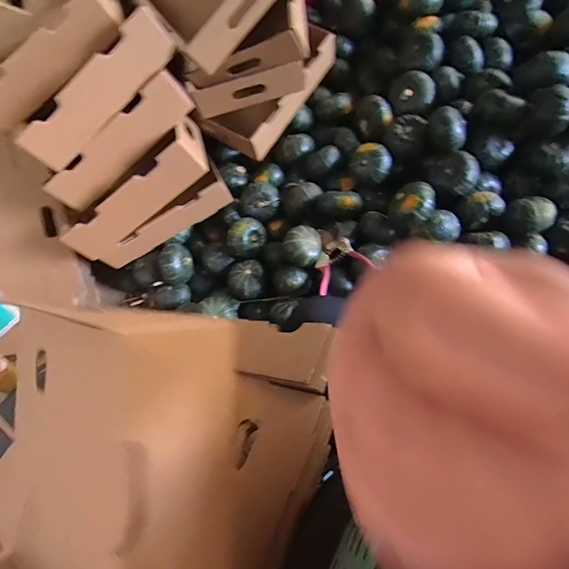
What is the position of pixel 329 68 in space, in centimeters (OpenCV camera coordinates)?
(12.0, -57.6, 97.5)

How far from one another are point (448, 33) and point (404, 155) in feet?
1.152

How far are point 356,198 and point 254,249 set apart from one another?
0.274 meters

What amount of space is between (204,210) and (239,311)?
0.880ft

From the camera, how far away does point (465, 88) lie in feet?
2.941

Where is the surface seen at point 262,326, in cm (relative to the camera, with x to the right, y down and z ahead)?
(-3.3, 6.2, 54.1)

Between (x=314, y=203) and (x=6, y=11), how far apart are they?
0.891 m

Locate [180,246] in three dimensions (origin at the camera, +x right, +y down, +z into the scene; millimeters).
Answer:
(-263, -94, 914)

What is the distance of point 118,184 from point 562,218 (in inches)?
36.61

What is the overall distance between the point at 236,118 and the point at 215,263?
359 millimetres

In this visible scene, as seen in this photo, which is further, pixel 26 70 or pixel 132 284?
pixel 132 284

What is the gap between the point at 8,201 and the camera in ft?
2.910

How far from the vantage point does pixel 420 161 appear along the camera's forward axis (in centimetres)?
83.4

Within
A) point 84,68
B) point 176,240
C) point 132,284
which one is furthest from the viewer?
point 132,284

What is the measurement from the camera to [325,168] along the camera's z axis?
915 mm

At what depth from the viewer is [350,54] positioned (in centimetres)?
105.7

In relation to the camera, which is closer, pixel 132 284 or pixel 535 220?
pixel 535 220

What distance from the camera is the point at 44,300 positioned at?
2.872 feet

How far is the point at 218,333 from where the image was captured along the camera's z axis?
246 millimetres

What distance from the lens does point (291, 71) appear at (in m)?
0.795

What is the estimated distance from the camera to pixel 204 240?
3.303 feet

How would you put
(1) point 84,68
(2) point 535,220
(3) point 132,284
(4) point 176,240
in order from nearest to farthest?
1. (1) point 84,68
2. (2) point 535,220
3. (4) point 176,240
4. (3) point 132,284

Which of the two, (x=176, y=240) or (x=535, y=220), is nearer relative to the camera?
(x=535, y=220)
